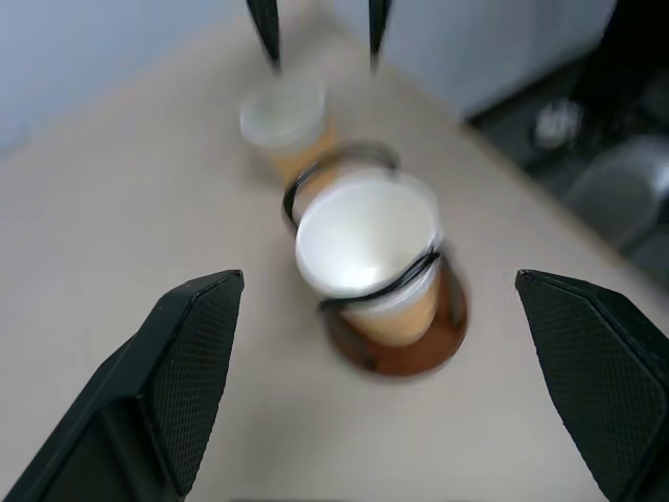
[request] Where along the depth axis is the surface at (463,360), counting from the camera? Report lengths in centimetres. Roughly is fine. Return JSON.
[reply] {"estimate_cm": 28}
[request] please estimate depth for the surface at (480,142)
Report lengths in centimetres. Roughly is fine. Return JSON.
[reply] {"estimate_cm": 36}
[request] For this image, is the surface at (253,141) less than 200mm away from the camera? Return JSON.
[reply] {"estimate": false}
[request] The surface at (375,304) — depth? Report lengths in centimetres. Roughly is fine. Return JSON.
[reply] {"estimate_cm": 20}
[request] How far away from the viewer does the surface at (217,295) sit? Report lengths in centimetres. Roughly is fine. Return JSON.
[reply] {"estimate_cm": 9}
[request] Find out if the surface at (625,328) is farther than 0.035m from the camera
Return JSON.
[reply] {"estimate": true}
